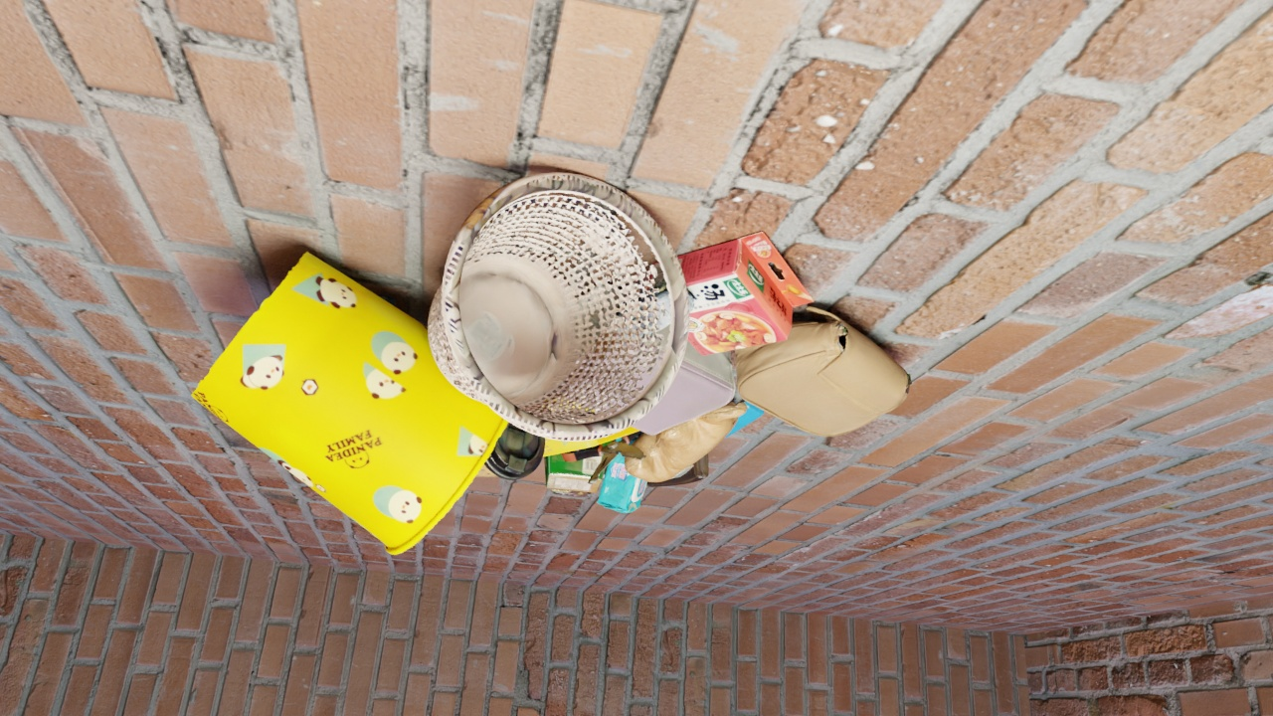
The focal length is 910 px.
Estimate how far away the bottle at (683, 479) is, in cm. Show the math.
Endpoints: (612, 463), (709, 459)
Actual size ≈ 15.2 cm
Size in the image = √((709 - 612)² + (463 - 459)²) = 97 px
Distance from the camera = focal length × actual size / size in the image = 910 × 15.2 / 97 = 142.6 cm
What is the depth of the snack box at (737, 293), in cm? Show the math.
Endpoints: (688, 327), (813, 299)
Actual size ≈ 12.7 cm
Size in the image = √((813 - 688)² + (327 - 299)²) = 128 px
Distance from the camera = focal length × actual size / size in the image = 910 × 12.7 / 128 = 90.3 cm
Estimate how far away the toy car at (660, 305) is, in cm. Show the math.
Endpoints: (638, 311), (689, 311)
Actual size ≈ 5.0 cm
Size in the image = 689 - 638 = 51 px
Distance from the camera = focal length × actual size / size in the image = 910 × 5.0 / 51 = 89.2 cm
